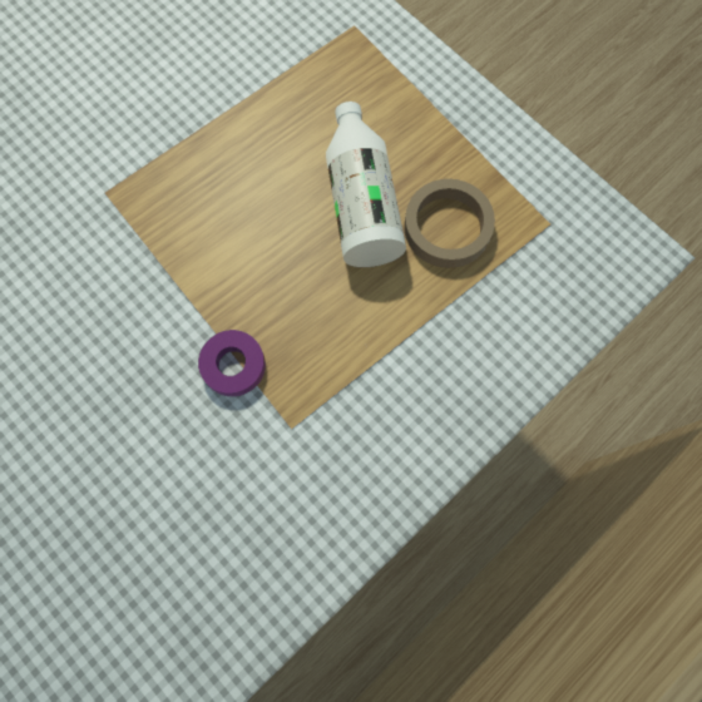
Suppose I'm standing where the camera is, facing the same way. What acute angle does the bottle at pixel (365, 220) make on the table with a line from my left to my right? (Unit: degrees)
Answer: 81°
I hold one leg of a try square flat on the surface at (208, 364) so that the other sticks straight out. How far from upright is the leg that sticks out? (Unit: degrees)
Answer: 1°
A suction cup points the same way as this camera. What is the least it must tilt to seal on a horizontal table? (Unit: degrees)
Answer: 16°
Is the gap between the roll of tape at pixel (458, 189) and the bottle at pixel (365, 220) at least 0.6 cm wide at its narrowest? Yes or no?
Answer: Yes
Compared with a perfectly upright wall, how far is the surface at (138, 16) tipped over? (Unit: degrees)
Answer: 90°
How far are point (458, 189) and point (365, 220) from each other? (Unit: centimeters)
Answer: 13.2 cm
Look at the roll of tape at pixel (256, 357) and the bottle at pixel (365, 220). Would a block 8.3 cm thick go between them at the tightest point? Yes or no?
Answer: Yes
